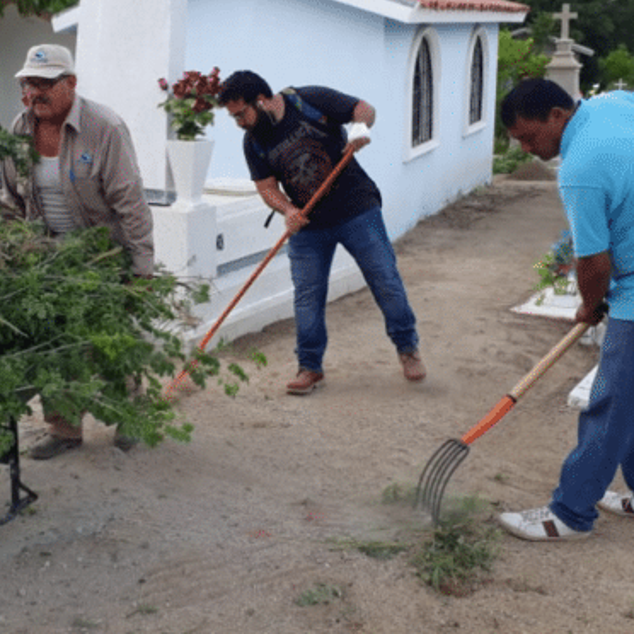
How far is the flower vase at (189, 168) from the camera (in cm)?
638.3
